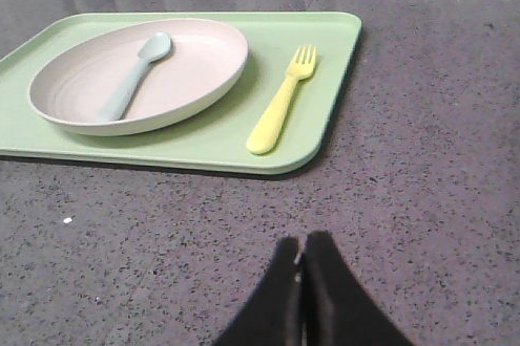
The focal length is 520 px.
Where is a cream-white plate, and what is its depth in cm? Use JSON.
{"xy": [69, 89], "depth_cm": 49.0}
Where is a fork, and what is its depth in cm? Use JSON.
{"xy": [261, 142], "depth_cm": 39.3}
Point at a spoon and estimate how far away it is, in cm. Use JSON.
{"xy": [156, 47], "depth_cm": 54.2}
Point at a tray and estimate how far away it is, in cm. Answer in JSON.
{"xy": [207, 142], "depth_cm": 41.5}
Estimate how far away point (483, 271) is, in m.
0.286
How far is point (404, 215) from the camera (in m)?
0.326
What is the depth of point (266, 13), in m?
0.588
